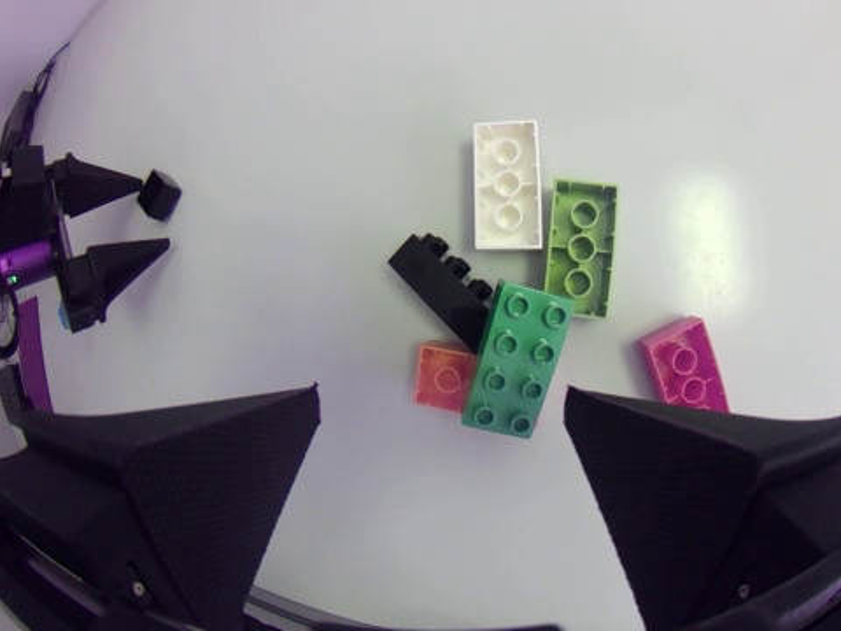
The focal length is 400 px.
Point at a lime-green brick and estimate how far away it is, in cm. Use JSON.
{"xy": [582, 246], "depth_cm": 18.0}
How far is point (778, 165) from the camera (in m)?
0.16
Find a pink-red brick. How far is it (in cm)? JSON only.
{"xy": [685, 365], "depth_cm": 16.4}
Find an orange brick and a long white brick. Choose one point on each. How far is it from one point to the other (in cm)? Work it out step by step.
Orange brick: at (435, 372), depth ≈ 19.5 cm
Long white brick: at (505, 176), depth ≈ 18.3 cm
Offset in the image plane ≈ 10.0 cm
Depth offset = 19.5 - 18.3 = 1.2 cm
Distance = sqrt(offset in the image plane^2 + depth offset^2) = sqrt(10.0^2 + 1.2^2) = 10.1 cm
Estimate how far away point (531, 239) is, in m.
0.18
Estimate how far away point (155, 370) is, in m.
0.29
